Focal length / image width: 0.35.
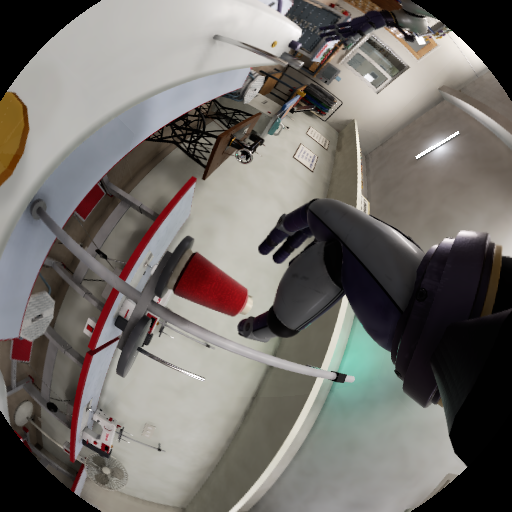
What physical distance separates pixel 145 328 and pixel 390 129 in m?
5.286

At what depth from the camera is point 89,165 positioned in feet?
0.728

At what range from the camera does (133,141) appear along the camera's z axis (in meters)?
0.312

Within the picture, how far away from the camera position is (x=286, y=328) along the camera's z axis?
9.8 cm

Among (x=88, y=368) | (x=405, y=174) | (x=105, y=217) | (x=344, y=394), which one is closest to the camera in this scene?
(x=88, y=368)

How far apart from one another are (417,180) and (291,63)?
3.209 m

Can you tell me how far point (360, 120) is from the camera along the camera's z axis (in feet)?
9.740

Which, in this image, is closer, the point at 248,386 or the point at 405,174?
the point at 248,386

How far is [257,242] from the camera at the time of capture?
1778mm

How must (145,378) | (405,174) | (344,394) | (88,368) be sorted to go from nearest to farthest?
(88,368), (145,378), (344,394), (405,174)

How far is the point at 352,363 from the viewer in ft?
5.387

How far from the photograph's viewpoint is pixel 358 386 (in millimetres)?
1371

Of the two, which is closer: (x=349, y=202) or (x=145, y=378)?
(x=145, y=378)

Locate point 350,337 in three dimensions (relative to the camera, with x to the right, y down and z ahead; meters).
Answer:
(1.199, 1.034, 1.907)

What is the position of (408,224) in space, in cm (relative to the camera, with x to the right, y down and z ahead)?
(211.4, -43.7, 184.1)

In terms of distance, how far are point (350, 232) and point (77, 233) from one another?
1.754m

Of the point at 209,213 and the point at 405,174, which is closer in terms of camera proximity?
the point at 209,213

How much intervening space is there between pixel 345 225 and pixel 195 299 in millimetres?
194

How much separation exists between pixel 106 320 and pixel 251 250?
1349 millimetres

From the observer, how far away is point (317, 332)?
1.270 metres

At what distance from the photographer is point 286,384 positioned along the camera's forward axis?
1178 mm

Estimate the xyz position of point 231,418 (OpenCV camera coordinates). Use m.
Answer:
(-0.233, 1.548, 1.211)

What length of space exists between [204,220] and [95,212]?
1.048 metres
